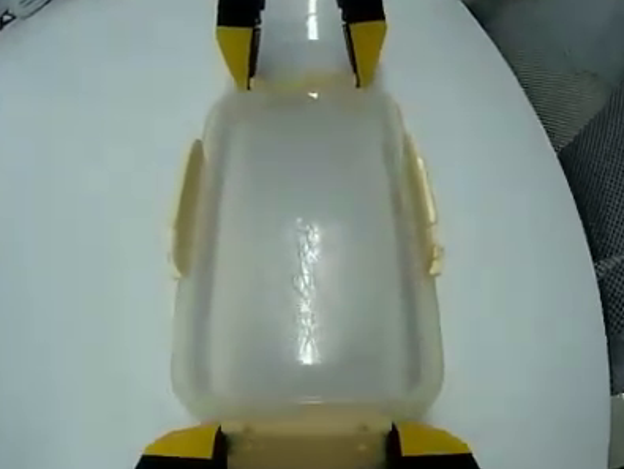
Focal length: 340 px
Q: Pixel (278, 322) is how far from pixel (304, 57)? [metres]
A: 0.200 metres
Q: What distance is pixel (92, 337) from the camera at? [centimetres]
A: 14.0 centimetres
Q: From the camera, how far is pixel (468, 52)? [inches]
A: 9.6 inches
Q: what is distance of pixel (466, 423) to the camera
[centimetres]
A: 12.1 centimetres
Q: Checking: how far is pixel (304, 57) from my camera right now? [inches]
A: 9.1 inches
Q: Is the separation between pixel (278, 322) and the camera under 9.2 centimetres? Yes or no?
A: no
